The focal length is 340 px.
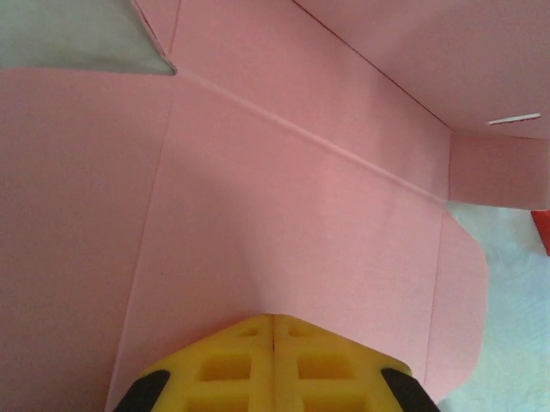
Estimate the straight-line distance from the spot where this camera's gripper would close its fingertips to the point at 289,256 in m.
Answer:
0.024

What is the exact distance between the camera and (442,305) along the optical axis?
166 millimetres

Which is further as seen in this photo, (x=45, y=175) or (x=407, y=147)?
(x=407, y=147)

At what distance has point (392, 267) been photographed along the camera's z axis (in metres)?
0.139

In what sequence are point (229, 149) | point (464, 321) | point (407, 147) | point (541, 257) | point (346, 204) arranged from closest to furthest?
point (229, 149), point (346, 204), point (407, 147), point (464, 321), point (541, 257)

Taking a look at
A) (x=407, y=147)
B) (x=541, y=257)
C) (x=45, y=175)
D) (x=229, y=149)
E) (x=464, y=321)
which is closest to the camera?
(x=45, y=175)

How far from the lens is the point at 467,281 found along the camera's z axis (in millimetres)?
185

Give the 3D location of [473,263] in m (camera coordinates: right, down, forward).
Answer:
(0.115, 0.032, 0.190)

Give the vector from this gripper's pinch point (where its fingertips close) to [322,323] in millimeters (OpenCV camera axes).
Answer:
(17, 4, 22)

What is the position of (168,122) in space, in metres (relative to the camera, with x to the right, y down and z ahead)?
(-0.024, -0.020, 0.080)

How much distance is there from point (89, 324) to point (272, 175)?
60 millimetres

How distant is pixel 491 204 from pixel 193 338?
143mm

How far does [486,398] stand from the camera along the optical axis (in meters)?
0.206

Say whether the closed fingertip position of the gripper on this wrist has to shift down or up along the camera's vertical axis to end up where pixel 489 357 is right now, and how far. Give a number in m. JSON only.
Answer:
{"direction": "down", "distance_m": 0.059}

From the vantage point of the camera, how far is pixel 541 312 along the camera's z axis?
0.282m

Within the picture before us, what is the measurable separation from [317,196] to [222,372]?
0.062m

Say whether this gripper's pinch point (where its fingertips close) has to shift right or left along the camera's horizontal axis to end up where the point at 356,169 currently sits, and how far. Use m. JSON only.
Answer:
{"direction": "right", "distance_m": 0.031}

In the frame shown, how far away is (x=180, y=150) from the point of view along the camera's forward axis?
82mm

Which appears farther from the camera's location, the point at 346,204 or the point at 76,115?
the point at 346,204

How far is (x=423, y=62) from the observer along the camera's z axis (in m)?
0.115

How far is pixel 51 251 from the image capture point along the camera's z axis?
6.6 cm

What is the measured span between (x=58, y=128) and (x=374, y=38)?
9.6 centimetres

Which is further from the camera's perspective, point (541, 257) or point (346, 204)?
point (541, 257)

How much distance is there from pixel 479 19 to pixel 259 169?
7.2 centimetres

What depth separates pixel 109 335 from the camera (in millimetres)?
72

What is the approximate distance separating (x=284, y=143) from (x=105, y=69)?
51 millimetres

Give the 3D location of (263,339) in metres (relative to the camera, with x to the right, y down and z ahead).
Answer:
(-0.001, 0.030, 0.075)
